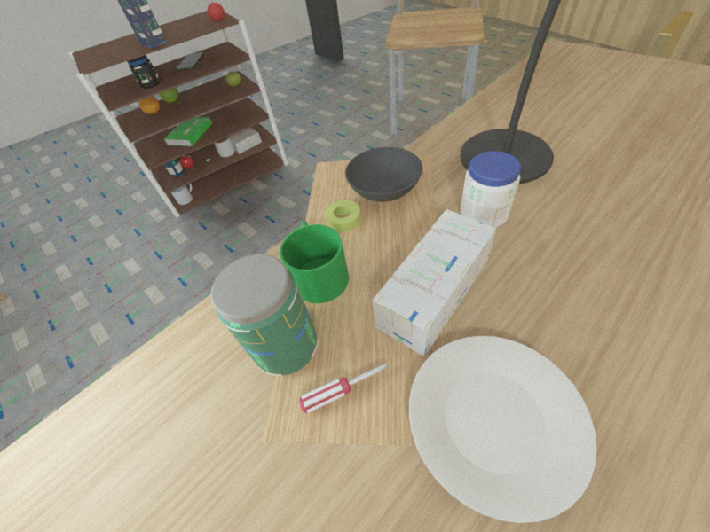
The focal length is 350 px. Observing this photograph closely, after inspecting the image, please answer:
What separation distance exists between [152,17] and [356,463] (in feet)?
5.21

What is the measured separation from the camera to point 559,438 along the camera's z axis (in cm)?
36.5

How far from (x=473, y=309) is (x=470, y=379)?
10.2cm

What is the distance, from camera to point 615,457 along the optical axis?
357 millimetres

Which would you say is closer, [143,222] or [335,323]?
[335,323]

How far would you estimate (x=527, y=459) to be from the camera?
36.0 cm

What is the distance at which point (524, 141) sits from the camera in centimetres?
67.6

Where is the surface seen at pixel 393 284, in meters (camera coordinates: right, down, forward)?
(0.048, 0.023, 0.436)

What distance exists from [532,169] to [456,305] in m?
0.32

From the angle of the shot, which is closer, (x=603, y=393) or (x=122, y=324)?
(x=603, y=393)

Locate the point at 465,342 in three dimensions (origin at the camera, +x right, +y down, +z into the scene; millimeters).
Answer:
(136, 95, 431)

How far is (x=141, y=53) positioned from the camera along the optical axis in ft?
4.19

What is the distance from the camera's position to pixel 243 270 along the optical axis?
1.240 feet

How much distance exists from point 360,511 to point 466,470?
0.376 feet

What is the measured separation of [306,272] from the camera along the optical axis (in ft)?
1.50

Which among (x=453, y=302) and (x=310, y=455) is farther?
(x=453, y=302)

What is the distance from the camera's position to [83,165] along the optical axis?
2.14 metres
